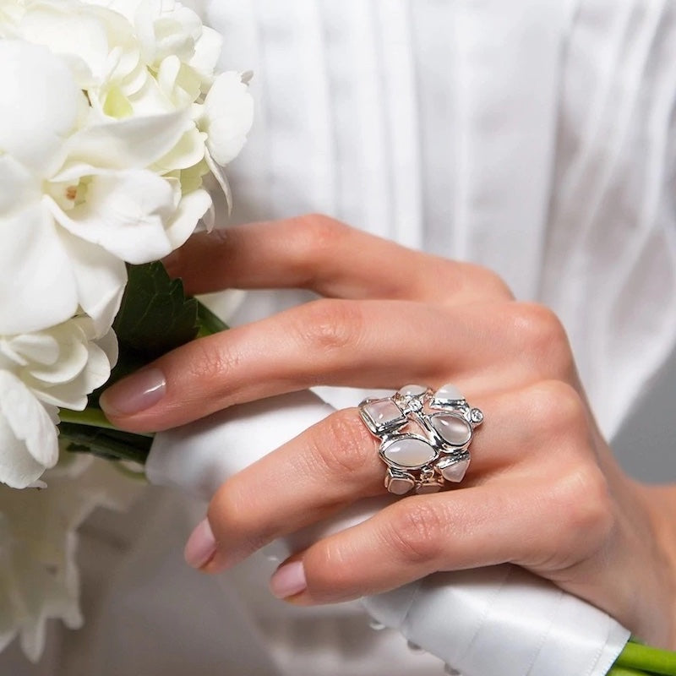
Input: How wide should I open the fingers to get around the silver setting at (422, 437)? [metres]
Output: 0.022 metres
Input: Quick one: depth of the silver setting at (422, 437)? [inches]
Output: 10.4 inches
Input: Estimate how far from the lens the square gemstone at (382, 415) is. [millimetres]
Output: 266 millimetres
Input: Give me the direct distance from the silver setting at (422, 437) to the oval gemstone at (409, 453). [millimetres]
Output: 5 millimetres
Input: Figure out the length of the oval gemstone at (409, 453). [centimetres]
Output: 1.1 centimetres
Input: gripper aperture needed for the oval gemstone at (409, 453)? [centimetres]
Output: 0.6 centimetres
